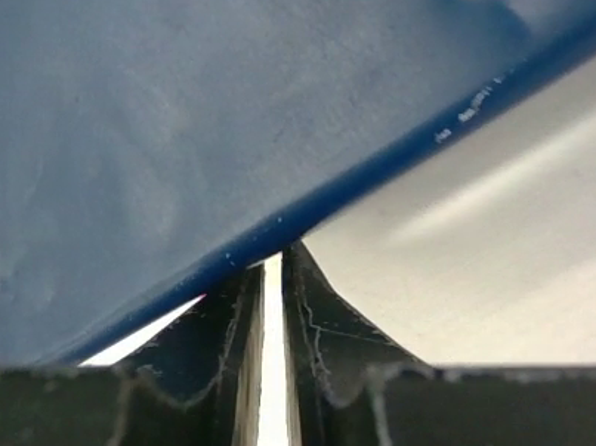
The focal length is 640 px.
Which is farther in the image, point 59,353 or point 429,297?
point 429,297

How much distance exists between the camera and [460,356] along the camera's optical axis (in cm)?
17.4

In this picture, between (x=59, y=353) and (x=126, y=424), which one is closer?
(x=126, y=424)

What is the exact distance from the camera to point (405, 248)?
0.546 ft

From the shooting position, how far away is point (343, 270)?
171mm

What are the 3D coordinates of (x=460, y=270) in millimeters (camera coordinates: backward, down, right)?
(-166, 12, 41)

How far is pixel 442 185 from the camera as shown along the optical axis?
6.29 inches

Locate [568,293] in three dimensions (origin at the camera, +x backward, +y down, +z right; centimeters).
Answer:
(-16.3, 1.7, 6.8)

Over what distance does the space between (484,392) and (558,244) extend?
13.7 cm

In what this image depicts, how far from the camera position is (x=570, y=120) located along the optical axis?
150 mm

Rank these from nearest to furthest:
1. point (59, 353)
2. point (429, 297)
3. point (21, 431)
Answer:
1. point (21, 431)
2. point (59, 353)
3. point (429, 297)

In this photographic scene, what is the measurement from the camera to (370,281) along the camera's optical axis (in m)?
0.171

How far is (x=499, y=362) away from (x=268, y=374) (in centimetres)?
9.8

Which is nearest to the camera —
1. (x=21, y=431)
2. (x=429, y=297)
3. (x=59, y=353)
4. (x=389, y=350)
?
(x=21, y=431)

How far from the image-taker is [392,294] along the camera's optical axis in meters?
0.171

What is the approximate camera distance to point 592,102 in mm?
148

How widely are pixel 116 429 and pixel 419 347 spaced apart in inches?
5.90

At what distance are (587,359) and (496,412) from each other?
15.1cm

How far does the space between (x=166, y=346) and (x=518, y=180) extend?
0.340ft

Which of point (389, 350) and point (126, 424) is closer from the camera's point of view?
point (126, 424)

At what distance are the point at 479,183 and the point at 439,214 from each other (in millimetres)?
12

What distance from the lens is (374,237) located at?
6.57 inches

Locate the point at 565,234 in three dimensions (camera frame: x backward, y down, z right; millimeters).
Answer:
(-158, 2, 65)
